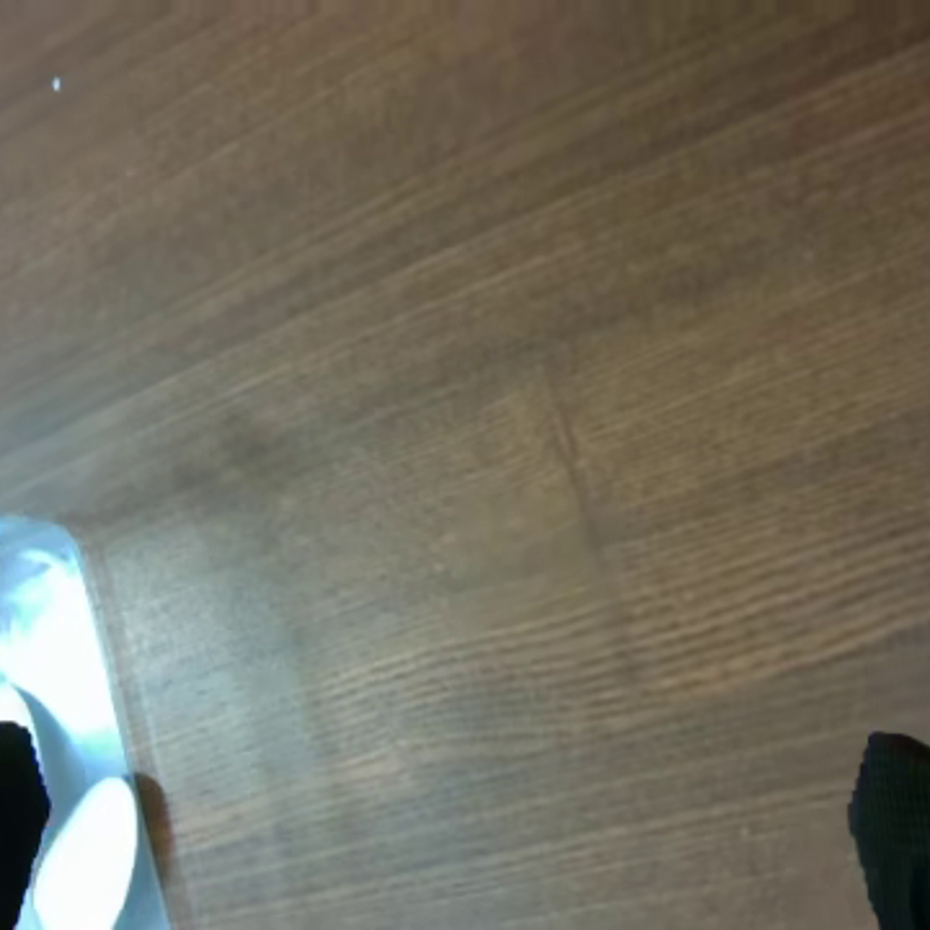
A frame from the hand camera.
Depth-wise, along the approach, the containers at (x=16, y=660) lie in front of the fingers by 6.5 inches.
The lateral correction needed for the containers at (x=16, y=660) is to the left.
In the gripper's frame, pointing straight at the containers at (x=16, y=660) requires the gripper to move down.
